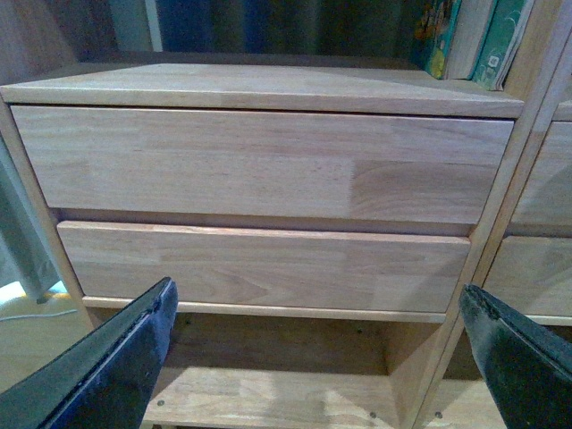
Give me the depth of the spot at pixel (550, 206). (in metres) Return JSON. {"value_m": 0.427}
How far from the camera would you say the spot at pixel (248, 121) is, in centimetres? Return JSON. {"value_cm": 38.8}
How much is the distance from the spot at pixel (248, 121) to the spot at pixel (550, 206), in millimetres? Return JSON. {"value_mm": 375}
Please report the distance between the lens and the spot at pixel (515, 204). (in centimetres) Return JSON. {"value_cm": 42.4}
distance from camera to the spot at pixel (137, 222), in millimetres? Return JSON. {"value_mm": 485}
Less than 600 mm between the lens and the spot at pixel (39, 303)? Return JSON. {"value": false}
